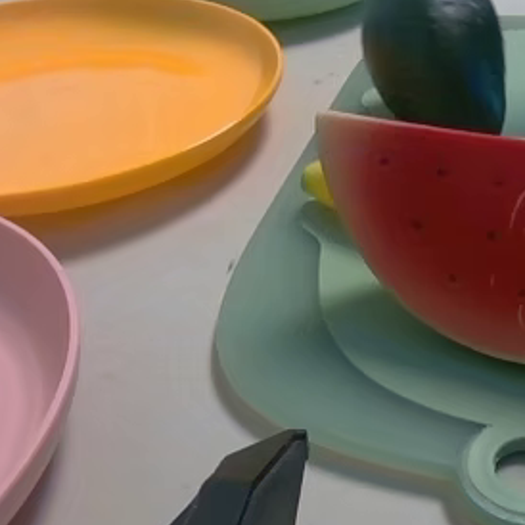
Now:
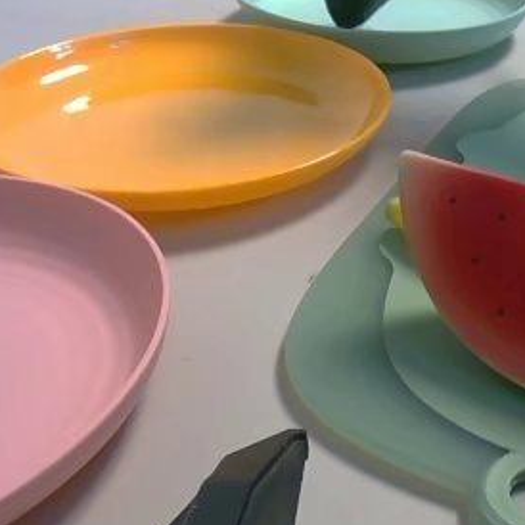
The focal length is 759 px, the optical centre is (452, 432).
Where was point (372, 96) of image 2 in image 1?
[261, 58]
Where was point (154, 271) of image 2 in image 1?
[53, 283]
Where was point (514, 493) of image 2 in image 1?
[499, 470]
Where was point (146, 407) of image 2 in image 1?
[71, 436]
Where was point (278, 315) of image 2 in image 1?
[202, 311]
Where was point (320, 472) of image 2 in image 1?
hidden
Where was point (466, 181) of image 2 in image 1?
[397, 137]
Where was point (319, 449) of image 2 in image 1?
hidden
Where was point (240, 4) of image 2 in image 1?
out of view
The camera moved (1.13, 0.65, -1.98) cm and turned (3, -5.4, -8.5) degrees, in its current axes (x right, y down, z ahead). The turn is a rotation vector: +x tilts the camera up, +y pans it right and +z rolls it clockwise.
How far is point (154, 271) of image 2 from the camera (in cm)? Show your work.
Match in image 1: (53, 283)
Lens distortion: small
Without the rotation = (53, 283) rotated by (-3, 5.4, 8.5) degrees = (165, 280)
Disparity in x = 165 − 154 = 11 px
Pixels from centre = 165 − 452 = -287 px
Depth = (focal length × move right − pixels from centre × move ahead) / disparity = (759 × 1.13 − (-287) × (-1.98)) / 11 = (857.67 − 568.26) / 11 = 289.41 / 11 = 26.3 cm
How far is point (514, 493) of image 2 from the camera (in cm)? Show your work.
Match in image 1: (499, 470)
Lens distortion: small
Without the rotation = (499, 470) rotated by (-3, 5.4, 8.5) degrees = (562, 522)
Disparity in x = 562 − 514 = 48 px
Pixels from centre = 562 − 452 = 110 px
Depth = (focal length × move right − pixels from centre × move ahead) / disparity = (759 × 1.13 − 110 × (-1.98)) / 48 = (857.67 − (-217.8)) / 48 = 1075.47 / 48 = 22.4 cm
